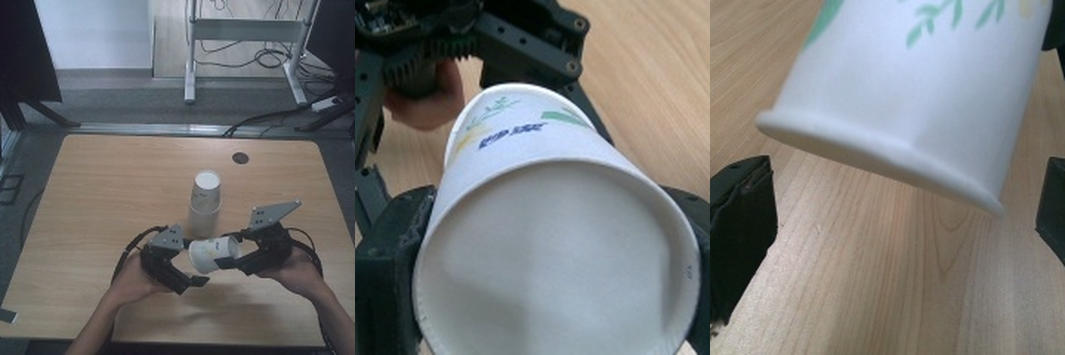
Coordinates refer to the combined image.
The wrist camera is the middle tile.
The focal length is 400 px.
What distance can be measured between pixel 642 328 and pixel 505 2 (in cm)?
15.2

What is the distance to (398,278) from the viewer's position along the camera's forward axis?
68mm

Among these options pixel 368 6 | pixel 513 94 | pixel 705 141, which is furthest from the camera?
pixel 705 141

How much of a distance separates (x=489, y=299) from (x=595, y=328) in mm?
22

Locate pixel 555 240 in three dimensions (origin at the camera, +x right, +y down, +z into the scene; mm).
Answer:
(4, 12, 74)

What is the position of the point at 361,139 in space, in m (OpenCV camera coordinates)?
(-0.063, -0.014, 0.144)

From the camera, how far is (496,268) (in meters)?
0.074

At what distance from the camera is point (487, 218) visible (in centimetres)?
7.2

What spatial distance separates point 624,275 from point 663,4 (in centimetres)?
38.4

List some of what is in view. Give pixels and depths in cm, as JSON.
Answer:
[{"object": "cup", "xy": [524, 145], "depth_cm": 7.5}]

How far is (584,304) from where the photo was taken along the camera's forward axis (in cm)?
7.7

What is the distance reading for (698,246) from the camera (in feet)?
0.256

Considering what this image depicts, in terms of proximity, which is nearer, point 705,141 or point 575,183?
point 575,183

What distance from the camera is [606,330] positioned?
0.079 meters

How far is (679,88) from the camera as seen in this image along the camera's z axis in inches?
12.58

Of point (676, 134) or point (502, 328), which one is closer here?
point (502, 328)

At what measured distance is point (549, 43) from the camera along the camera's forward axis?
181 millimetres
